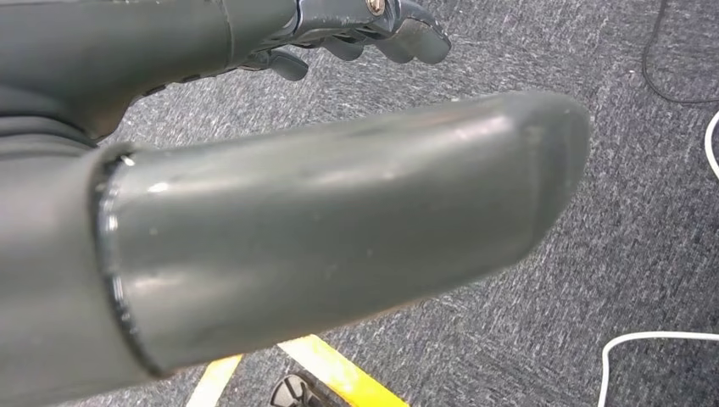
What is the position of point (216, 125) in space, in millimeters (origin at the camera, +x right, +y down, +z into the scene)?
(-338, -176, 857)

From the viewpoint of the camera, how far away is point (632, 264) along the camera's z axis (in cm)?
49.7

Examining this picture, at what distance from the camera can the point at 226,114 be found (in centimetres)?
85.3

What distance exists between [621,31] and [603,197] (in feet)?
0.885

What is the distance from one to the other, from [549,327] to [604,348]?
66 mm

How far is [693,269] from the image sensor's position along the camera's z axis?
0.472m

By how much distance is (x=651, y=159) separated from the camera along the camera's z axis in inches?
20.29

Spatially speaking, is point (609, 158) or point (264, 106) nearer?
point (609, 158)

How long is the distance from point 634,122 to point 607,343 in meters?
0.320

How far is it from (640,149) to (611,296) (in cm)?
21.5

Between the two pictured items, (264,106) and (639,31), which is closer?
(639,31)

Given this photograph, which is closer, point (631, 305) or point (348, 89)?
point (631, 305)

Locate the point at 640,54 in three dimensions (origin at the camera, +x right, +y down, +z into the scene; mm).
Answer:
(428, -223, 553)

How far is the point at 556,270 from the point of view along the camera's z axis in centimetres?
52.6

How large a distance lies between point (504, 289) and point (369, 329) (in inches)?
8.87

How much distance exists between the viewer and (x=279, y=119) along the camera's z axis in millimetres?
794

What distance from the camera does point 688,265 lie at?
0.476 meters

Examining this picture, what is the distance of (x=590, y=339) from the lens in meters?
0.494

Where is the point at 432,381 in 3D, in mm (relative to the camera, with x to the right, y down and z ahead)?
(111, 275, 554)

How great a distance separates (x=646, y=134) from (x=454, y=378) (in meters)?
0.456

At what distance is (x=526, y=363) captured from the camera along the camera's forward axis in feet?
1.691
